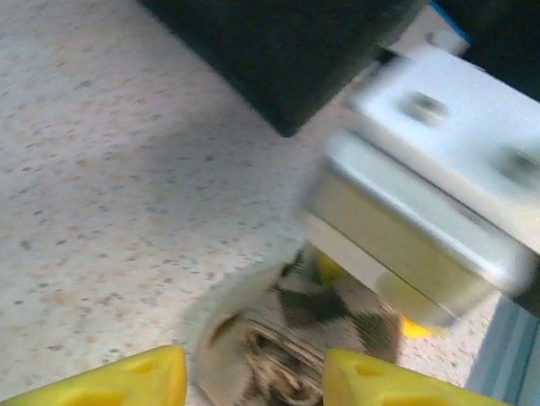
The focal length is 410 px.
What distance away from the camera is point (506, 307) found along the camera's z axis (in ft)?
0.983

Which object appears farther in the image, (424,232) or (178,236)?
(178,236)

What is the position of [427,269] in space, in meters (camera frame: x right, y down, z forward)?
(0.029, 0.012, 0.075)

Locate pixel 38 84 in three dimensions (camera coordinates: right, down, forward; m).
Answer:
(-0.113, -0.058, 0.193)

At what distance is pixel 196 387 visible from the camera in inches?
6.08

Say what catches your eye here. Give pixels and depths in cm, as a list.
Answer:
- roll [280, 362]: 13.7 cm

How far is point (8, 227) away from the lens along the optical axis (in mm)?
150

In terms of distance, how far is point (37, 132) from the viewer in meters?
0.179

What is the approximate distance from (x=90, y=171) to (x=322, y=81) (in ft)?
0.459

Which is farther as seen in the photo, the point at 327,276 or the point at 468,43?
the point at 327,276

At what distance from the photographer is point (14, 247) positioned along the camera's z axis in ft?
0.484

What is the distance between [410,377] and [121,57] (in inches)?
8.85

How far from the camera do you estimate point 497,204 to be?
68 mm

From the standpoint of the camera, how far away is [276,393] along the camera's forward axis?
0.145 meters

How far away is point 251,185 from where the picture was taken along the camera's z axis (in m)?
0.231

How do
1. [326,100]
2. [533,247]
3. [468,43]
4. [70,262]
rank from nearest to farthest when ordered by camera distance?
1. [533,247]
2. [468,43]
3. [70,262]
4. [326,100]

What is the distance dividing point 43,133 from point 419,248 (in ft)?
0.567
